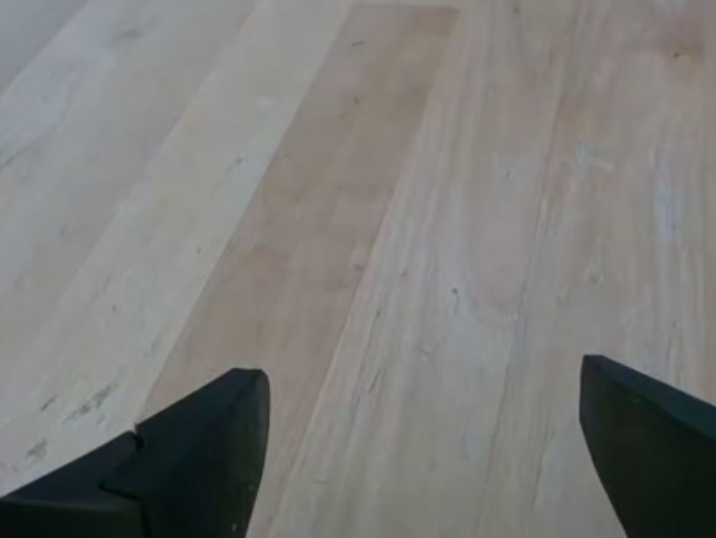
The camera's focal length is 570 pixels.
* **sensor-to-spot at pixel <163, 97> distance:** 0.234 m
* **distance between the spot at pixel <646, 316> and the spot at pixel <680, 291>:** 0.013 m
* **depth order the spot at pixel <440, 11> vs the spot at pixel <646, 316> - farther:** the spot at pixel <440, 11>
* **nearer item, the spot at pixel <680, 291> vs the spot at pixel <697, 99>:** the spot at pixel <680, 291>
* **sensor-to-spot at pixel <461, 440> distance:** 0.148 m
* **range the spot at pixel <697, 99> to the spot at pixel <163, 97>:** 0.200 m
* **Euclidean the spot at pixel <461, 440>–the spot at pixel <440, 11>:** 0.175 m
